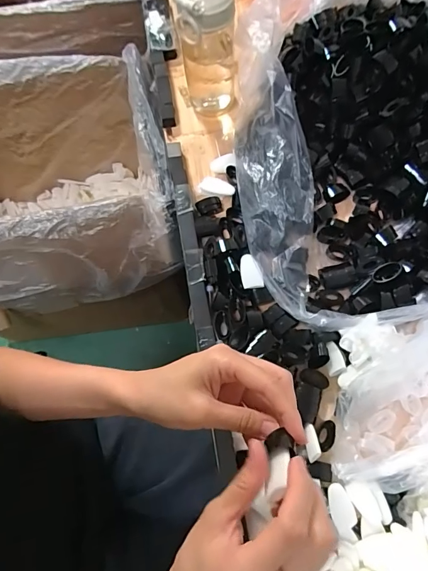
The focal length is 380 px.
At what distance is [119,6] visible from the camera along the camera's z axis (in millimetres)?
788

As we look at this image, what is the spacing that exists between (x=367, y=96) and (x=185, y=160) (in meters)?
0.26

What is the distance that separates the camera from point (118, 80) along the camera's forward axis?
726 mm

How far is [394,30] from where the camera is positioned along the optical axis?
1.623 feet

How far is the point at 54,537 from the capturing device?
0.43 metres

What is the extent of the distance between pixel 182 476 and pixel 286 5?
658mm

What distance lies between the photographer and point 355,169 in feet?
1.72

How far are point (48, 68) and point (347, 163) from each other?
0.57 m

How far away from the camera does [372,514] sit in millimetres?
368

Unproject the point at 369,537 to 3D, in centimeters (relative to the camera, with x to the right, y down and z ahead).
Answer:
(15.5, 25.1, 36.2)

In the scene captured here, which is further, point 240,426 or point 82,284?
point 82,284

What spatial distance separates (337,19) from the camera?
0.55 metres

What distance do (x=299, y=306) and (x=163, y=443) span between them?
0.769 ft

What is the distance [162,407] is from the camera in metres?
0.28

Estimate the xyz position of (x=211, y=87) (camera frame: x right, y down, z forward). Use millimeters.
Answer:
(-2, -288, 578)

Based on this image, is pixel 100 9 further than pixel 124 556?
Yes

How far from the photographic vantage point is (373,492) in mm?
376

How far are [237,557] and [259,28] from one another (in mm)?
524

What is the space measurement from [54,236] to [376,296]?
47.7cm

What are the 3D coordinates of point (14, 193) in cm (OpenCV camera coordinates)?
(-55.0, -25.0, 110.5)

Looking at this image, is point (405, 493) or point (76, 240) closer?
point (405, 493)

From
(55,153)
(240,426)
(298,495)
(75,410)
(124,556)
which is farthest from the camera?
(55,153)

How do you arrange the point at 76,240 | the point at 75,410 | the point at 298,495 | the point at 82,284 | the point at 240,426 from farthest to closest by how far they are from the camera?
the point at 82,284, the point at 76,240, the point at 75,410, the point at 240,426, the point at 298,495
